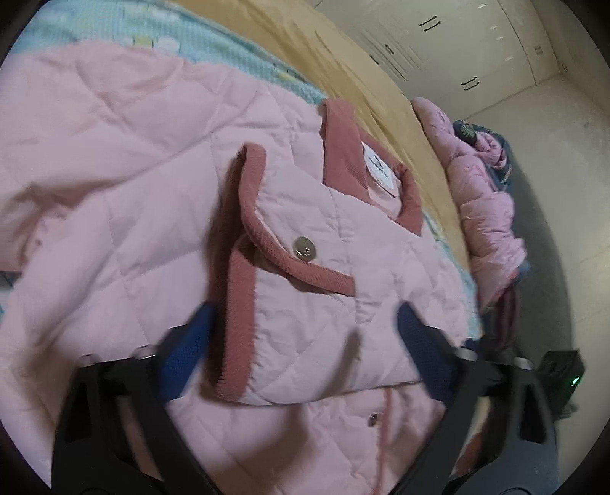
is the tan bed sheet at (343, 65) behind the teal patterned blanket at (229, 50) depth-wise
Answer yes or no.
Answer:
yes
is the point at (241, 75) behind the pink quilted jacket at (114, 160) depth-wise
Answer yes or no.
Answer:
yes
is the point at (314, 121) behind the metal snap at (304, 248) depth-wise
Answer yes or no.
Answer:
yes
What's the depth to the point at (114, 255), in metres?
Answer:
0.080
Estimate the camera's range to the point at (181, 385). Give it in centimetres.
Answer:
7.0
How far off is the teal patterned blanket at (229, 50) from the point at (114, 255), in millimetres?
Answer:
281
